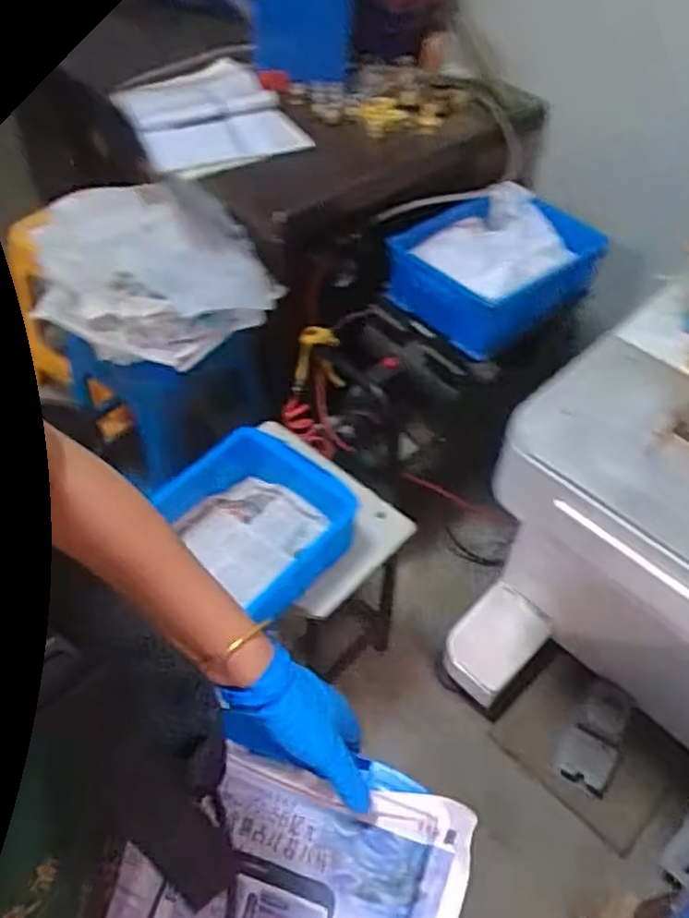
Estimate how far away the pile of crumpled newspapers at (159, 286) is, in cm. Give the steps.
Edge pixels: (43, 289), (284, 289)
True size ≈ 44.1 cm
Size in the image = 284 - 43 = 241 px
Focal length ≈ 730 px
Distance = focal length · true size / size in the image = 730 · 44.1 / 241 = 133.6 cm
